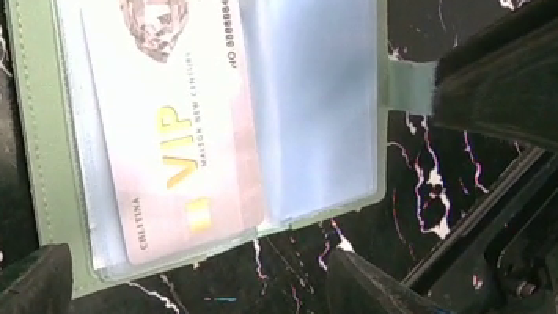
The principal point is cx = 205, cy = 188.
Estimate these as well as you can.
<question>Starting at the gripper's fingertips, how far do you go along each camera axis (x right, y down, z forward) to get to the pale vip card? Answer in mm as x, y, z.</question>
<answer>(-11, -63, 48)</answer>
